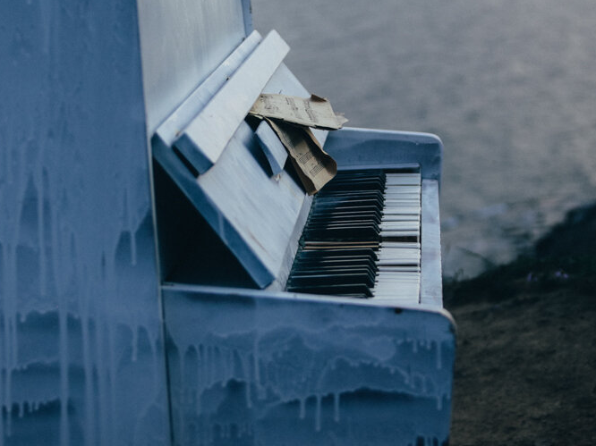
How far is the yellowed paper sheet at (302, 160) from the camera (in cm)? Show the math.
Opposite edges: (270, 117), (312, 195)
Real size ≈ 32.6 cm
Apparent size = √((312 - 270)² + (195 - 117)²) = 89 px
Focal length ≈ 970 px
Distance from the camera = focal length · real size / apparent size = 970 · 32.6 / 89 = 355.3 cm
